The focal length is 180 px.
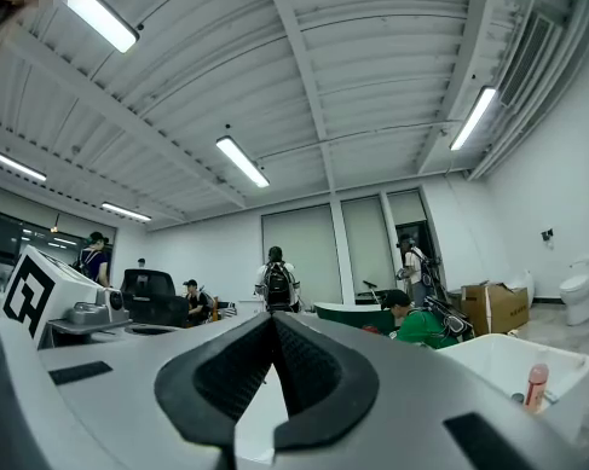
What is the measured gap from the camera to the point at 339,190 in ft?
12.37

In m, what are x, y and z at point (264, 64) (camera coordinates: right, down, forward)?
(-0.240, -1.585, 1.284)

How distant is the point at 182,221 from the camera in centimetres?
435.7

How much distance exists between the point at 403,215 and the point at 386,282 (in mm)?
1365

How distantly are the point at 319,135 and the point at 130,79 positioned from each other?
7.373 feet

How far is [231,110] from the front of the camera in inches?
68.68

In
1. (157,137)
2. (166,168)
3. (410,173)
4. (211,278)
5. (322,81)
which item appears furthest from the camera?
(211,278)

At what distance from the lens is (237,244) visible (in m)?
4.06

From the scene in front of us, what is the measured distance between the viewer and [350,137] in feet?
7.00

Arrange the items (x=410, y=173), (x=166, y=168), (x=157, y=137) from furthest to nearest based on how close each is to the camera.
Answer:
1. (x=410, y=173)
2. (x=166, y=168)
3. (x=157, y=137)

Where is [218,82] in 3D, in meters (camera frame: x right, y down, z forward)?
(-0.726, -1.522, 1.375)

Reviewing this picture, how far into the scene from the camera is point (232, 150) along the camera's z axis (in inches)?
77.94

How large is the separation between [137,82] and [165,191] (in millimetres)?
2519

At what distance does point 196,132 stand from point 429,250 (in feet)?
14.61

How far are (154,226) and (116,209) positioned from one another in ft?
6.56

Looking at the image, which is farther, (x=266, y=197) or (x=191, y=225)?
(x=191, y=225)

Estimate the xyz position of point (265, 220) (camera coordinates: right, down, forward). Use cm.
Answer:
(-65.5, -32.8, 409.1)

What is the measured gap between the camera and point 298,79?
148.9 cm

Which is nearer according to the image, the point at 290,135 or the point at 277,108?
the point at 277,108

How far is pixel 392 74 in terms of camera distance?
4.745 ft

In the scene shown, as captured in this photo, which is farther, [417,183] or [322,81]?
[417,183]

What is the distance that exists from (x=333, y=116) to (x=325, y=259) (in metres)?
2.53

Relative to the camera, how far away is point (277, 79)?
146.1 cm
